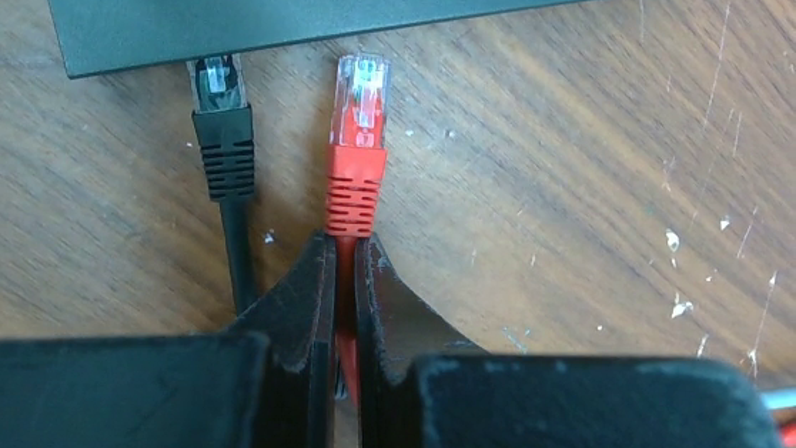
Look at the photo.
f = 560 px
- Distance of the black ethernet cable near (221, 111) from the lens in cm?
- About 13.5 centimeters
